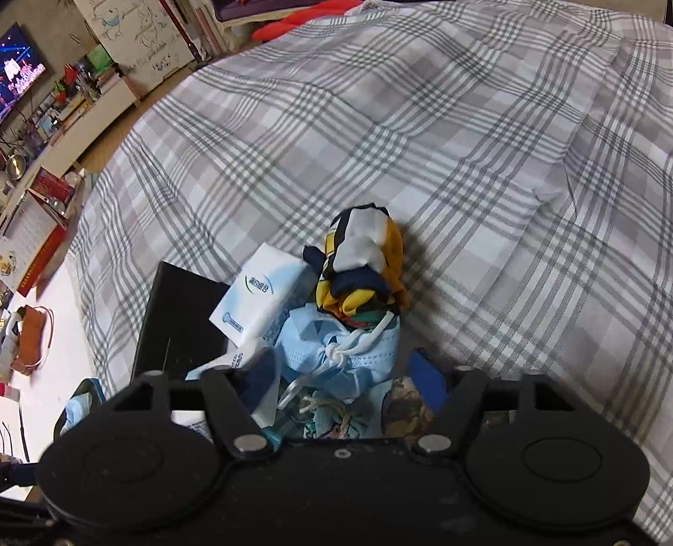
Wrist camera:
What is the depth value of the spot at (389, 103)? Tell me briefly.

Roughly 28 cm from the viewpoint.

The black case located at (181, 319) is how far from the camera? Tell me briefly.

21 cm, roughly.

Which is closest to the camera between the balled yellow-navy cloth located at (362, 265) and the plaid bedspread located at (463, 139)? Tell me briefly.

The nearer one is the balled yellow-navy cloth.

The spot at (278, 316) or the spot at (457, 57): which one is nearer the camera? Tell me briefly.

The spot at (278, 316) is closest.

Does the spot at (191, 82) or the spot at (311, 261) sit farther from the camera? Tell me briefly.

Probably the spot at (191, 82).

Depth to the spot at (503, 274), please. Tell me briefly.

Roughly 19 cm.

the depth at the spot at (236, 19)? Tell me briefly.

Roughly 129 cm from the viewpoint.

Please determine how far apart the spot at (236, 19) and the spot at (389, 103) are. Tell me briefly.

Best guess: 181 cm.

